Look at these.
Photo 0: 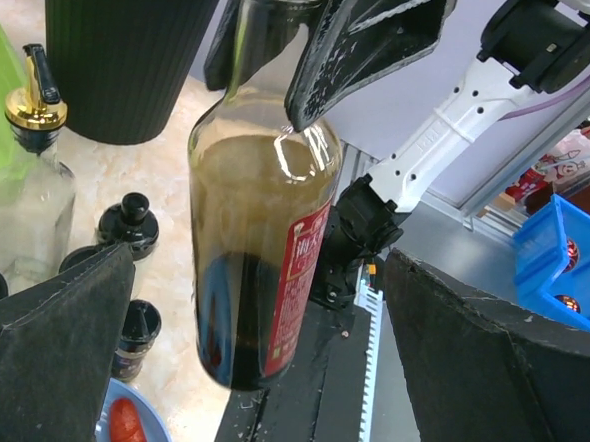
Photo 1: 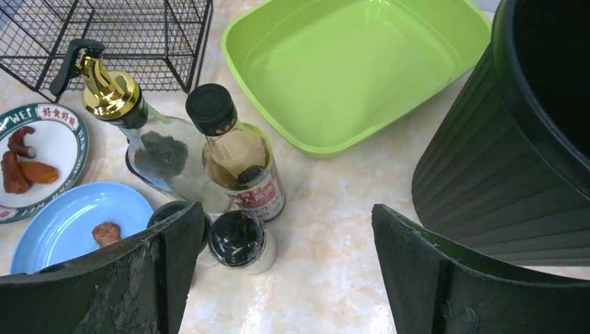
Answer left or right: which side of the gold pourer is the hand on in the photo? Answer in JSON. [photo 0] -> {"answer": "right"}
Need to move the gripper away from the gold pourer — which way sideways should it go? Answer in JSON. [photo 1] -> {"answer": "right"}
